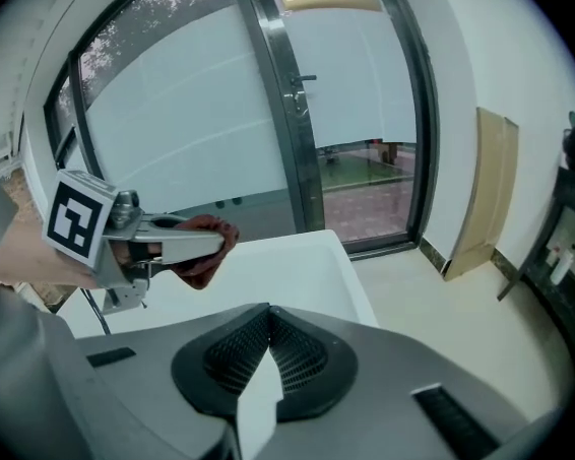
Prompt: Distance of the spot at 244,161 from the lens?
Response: 0.809 m.

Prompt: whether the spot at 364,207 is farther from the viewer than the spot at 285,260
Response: Yes.

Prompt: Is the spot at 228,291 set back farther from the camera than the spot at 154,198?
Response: No.

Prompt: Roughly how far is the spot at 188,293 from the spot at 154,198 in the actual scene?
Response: 0.839 m.

